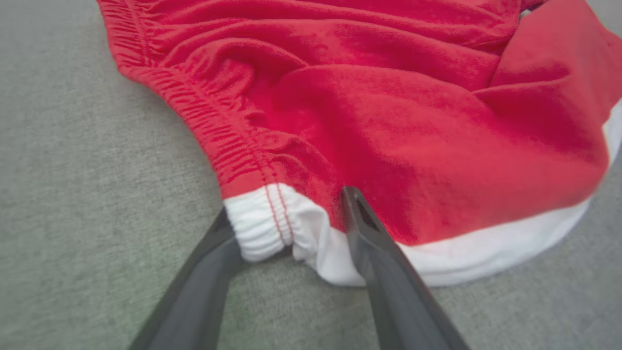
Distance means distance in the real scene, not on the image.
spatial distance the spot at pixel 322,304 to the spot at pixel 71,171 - 107 millimeters
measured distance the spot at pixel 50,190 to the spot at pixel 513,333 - 184 millimeters
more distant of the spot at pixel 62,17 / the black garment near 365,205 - Not found
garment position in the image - 393,124
